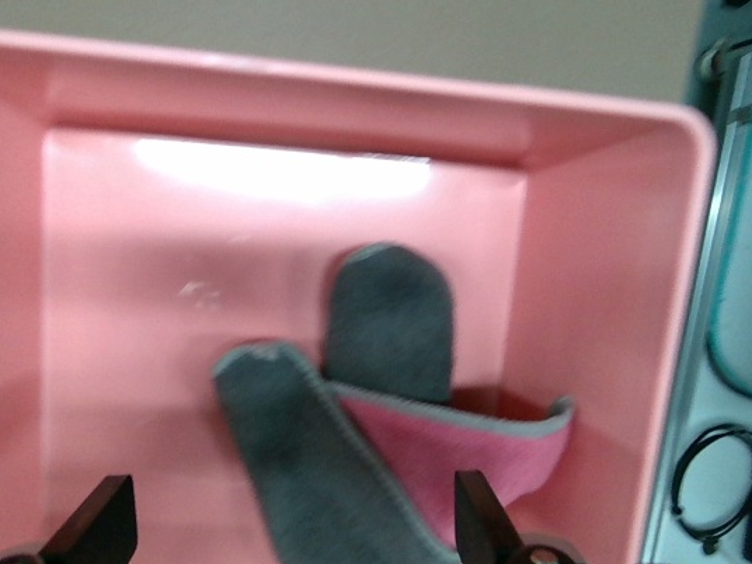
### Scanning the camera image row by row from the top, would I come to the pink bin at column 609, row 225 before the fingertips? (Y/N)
Y

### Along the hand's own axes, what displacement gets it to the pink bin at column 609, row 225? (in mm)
115 mm right, 76 mm up, 47 mm forward

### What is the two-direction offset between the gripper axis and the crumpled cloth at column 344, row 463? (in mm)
17 mm right, 31 mm down

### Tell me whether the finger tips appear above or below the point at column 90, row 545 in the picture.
above

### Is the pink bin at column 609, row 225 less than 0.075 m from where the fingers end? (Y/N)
N

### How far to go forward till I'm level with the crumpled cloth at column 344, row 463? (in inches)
3.1 in

